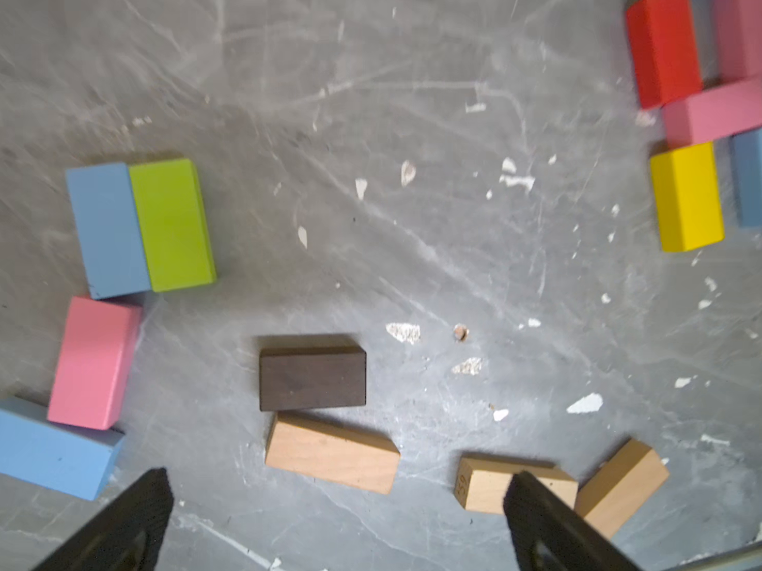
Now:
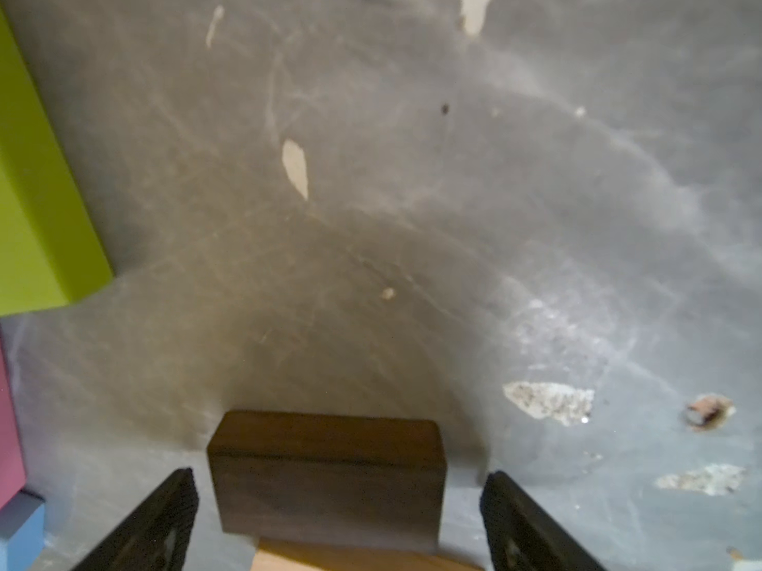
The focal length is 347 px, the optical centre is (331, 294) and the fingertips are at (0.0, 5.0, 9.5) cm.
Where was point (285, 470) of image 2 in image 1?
[297, 362]
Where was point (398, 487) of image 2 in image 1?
[348, 365]
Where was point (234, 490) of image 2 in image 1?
[271, 378]
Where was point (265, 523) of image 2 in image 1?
[283, 399]
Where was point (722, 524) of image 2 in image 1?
[482, 390]
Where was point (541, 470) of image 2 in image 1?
[407, 369]
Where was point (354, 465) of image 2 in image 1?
[328, 355]
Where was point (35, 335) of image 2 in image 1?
[161, 312]
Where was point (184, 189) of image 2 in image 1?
[257, 242]
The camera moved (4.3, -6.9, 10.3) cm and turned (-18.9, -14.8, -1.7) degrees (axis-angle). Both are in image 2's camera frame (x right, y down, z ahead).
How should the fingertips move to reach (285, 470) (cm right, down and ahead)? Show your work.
Same point in image 1: (297, 362)
Lens distortion: small
With the camera's turn undone = (297, 362) rotated by (18.9, 14.8, 1.7) degrees = (388, 246)
Shift in y = 246 − 470 = -224 px
Pixels from centre = 246 − 294 = -48 px
Depth = (focal length × move down − pixels from centre × move ahead) / shift = (347 × (-6.9) − (-48) × 10.3) / (-224) = (-2394.3 − (-494.4)) / (-224) = -1899.9 / (-224) = 8.5 cm
Right of the camera ≈ -1.1 cm
Down from the camera ≈ 4.0 cm
From the fingertips = (right, down, depth) − fingertips = (-1.1, 4.0, 8.5) − (0.0, 5.0, 9.5) = (-1.1, -1.0, -1.0) cm
Would the fingertips close on that exact spot? maybe
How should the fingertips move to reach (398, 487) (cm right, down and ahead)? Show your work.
Same point in image 1: (348, 365)
Lens distortion: small
With the camera's turn undone = (348, 365) rotated by (18.9, 14.8, 1.7) degrees = (441, 251)
Shift in y = 251 − 487 = -236 px
Pixels from centre = 251 − 294 = -43 px
Depth = (focal length × move down − pixels from centre × move ahead) / shift = (347 × (-6.9) − (-43) × 10.3) / (-236) = (-2394.3 − (-442.9)) / (-236) = -1951.4 / (-236) = 8.3 cm
Right of the camera ≈ 1.6 cm
Down from the camera ≈ 4.3 cm
From the fingertips = (right, down, depth) − fingertips = (1.6, 4.3, 8.3) − (0.0, 5.0, 9.5) = (1.6, -0.7, -1.2) cm
Would the fingertips close on that exact spot? maybe
